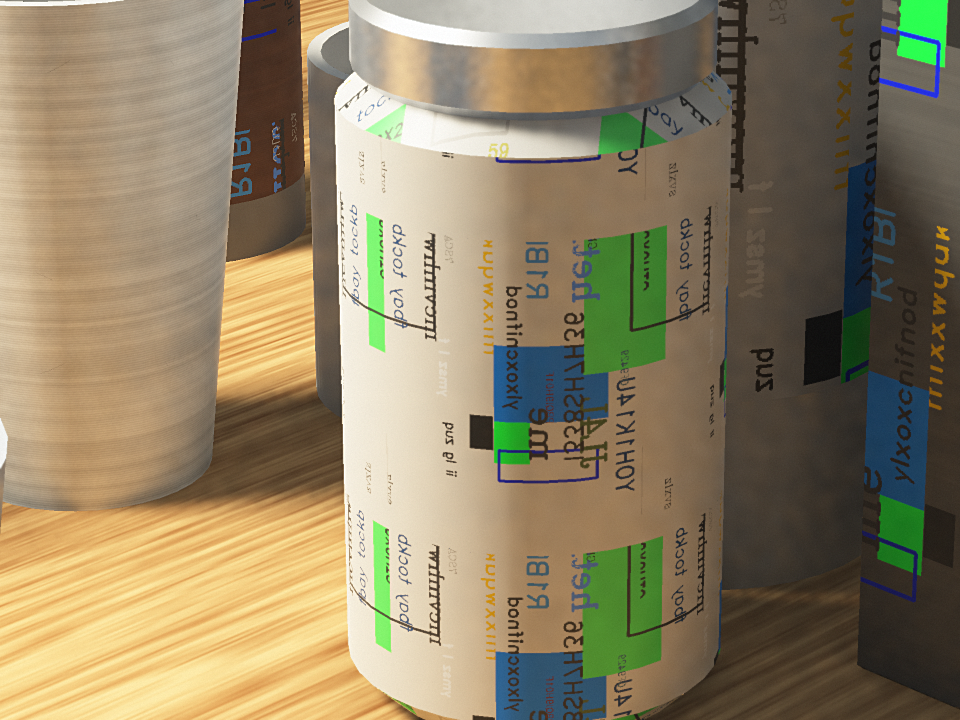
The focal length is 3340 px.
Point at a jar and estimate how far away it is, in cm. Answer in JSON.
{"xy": [533, 352], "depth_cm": 56.7}
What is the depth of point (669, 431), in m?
0.582
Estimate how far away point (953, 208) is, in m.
0.579
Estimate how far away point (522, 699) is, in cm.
59.1
